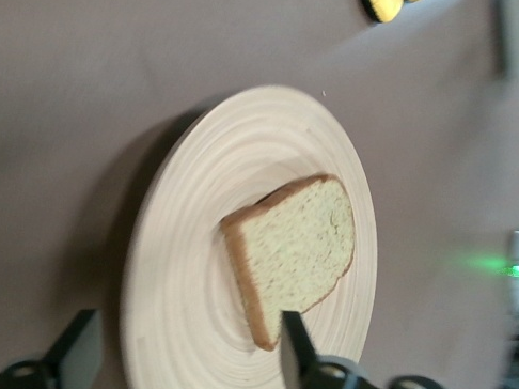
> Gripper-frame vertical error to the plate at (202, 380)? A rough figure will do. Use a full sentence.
The TCP, moving up or down in the gripper frame to center on the plate at (202, 380), needs to go 9 centimetres down.
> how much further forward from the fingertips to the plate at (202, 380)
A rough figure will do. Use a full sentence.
Along where the gripper points, the separation between its tips and the plate at (202, 380) is 13 centimetres.
